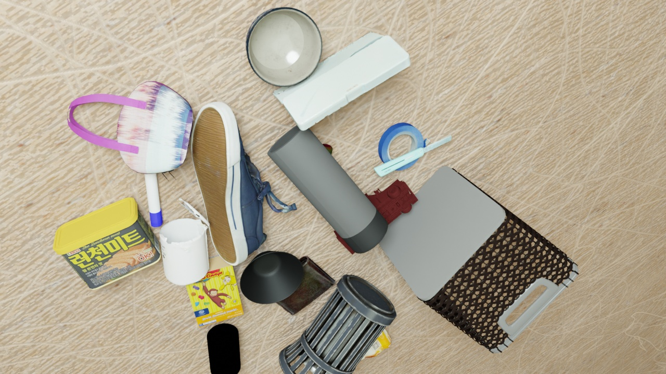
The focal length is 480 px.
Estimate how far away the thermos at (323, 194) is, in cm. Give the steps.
Opposite edges: (282, 135), (377, 244)
Physical size parallel to the image plane ≈ 25.3 cm
Size in the image = √((377 - 282)² + (244 - 135)²) = 145 px
Depth = focal length × physical size / size in the image = 480 × 25.3 / 145 = 83.8 cm
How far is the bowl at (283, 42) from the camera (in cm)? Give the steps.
Opposite edges: (283, 7), (283, 87)
Physical size parallel to the image plane ≈ 12.2 cm
Size in the image = 87 - 7 = 80 px
Depth = focal length × physical size / size in the image = 480 × 12.2 / 80 = 73.2 cm
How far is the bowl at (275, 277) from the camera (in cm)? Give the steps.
Opposite edges: (240, 277), (303, 277)
Physical size parallel to the image plane ≈ 12.2 cm
Size in the image = 303 - 240 = 63 px
Depth = focal length × physical size / size in the image = 480 × 12.2 / 63 = 93.0 cm
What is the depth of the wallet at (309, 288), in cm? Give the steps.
Opposite edges: (320, 267), (283, 308)
Physical size parallel to the image plane ≈ 11.5 cm
Size in the image = √((320 - 283)² + (308 - 267)²) = 55 px
Depth = focal length × physical size / size in the image = 480 × 11.5 / 55 = 100.4 cm
